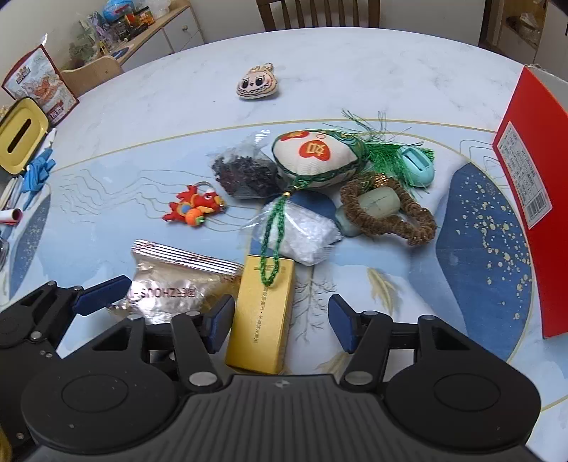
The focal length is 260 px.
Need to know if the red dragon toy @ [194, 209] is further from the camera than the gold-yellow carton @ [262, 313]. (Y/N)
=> Y
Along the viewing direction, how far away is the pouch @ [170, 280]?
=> 170 millimeters
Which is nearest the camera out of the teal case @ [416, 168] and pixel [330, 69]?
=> The teal case @ [416, 168]
